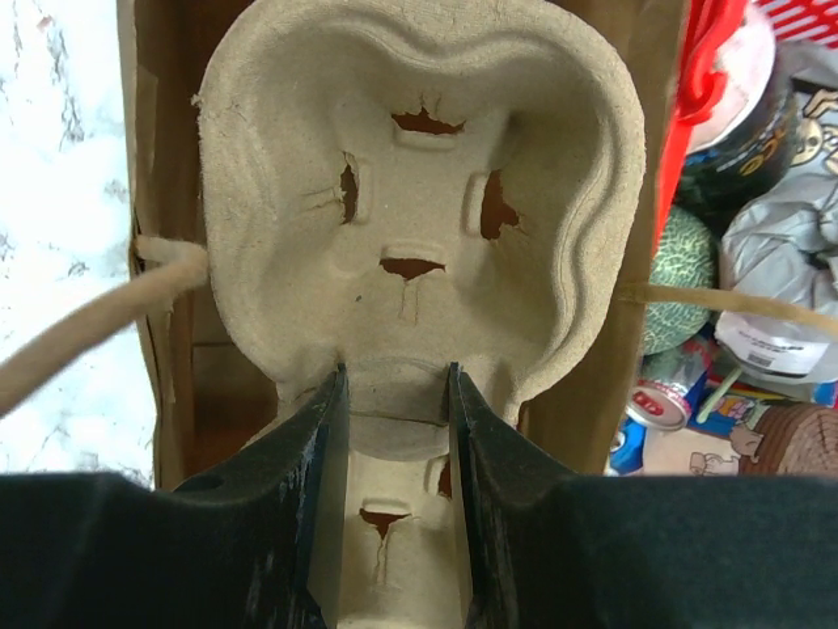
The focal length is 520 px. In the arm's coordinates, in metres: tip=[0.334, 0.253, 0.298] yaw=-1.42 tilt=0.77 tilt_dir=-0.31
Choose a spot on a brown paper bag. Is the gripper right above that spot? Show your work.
Brown paper bag: pixel (216, 399)
Going straight down, the gripper lands at: (401, 385)
Gap right in the picture ≈ -0.048 m
Gap up in the picture ≈ -0.088 m
Picture right, in the arm's axes = (cos(yaw), sin(yaw)) = (cos(-1.42), sin(-1.42)) = (0.150, -0.989)
Picture up, in the arm's axes = (-sin(yaw), cos(yaw)) = (0.989, 0.150)
Move = gap right * picture right + gap up * picture up = -0.048 * (0.150, -0.989) + (-0.088) * (0.989, 0.150) = (-0.094, 0.034) m
Goal = tip + move = (0.334, 0.253) + (-0.094, 0.034) = (0.240, 0.287) m
Distance to move = sqrt((-0.094)^2 + 0.034^2) = 0.100 m
Lined up (within 0.02 m)? 0.100 >= 0.02, so no
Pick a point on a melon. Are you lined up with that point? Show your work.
Melon: pixel (685, 262)
Going straight down, the gripper lands at: (401, 385)
Gap right in the picture ≈ 0.248 m
Gap up in the picture ≈ 0.015 m
Picture right, in the arm's axes = (cos(yaw), sin(yaw)) = (cos(-1.42), sin(-1.42)) = (0.150, -0.989)
Picture up, in the arm's axes = (-sin(yaw), cos(yaw)) = (0.989, 0.150)
Move = gap right * picture right + gap up * picture up = 0.248 * (0.150, -0.989) + 0.015 * (0.989, 0.150) = (0.052, -0.243) m
Goal = tip + move = (0.334, 0.253) + (0.052, -0.243) = (0.386, 0.010) m
Distance to move = sqrt(0.052^2 + (-0.243)^2) = 0.249 m
Lined up (within 0.02 m)? 0.249 >= 0.02, so no
